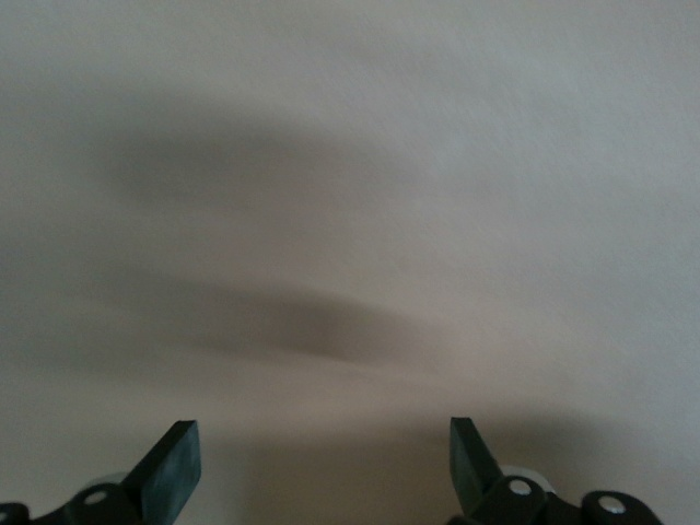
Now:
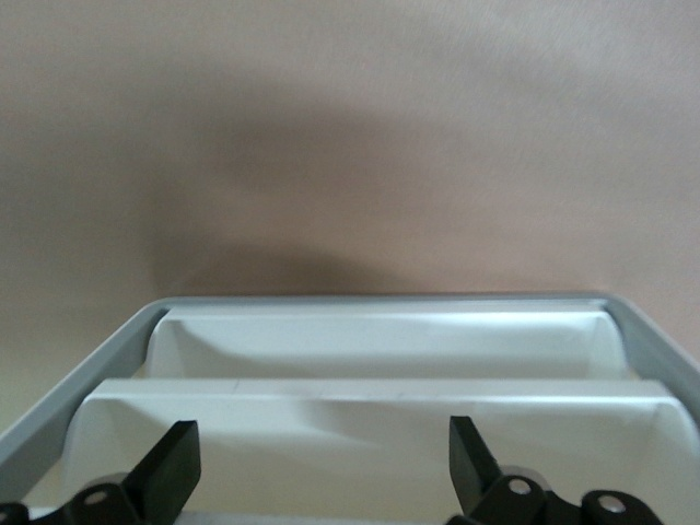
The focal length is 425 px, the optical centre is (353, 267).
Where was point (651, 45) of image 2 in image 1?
[677, 383]
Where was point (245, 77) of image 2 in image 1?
[345, 408]
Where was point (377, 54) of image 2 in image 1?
[463, 391]
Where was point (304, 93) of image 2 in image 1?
[397, 418]
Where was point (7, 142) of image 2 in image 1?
[102, 458]
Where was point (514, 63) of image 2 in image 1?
[574, 395]
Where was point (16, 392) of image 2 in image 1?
out of view
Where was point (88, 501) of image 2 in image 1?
on the gripper
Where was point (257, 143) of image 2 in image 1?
[350, 454]
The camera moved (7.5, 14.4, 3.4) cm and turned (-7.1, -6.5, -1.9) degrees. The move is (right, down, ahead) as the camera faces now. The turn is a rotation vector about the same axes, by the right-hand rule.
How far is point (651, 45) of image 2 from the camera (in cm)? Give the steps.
In image 1: (677, 383)
Lens distortion: small
Corrected for the turn = (677, 383) rotated by (7.1, 6.5, 1.9) degrees = (746, 349)
Disparity in y = 349 - 45 = 304 px
Pixels from centre = 349 - 267 = 82 px
Depth = (focal length · move down - pixels from centre · move ahead) / disparity = (425 · 14.4 - 82 · 3.4) / 304 = (6120 - 278.8) / 304 = 5841.2 / 304 = 19.2 cm
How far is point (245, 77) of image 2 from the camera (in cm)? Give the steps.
In image 1: (345, 408)
Lens distortion: small
Corrected for the turn = (345, 408) rotated by (7.1, 6.5, 1.9) degrees = (389, 352)
Disparity in y = 352 - 77 = 275 px
Pixels from centre = 352 - 267 = 85 px
Depth = (focal length · move down - pixels from centre · move ahead) / disparity = (425 · 14.4 - 85 · 3.4) / 275 = (6120 - 289) / 275 = 5831 / 275 = 21.2 cm
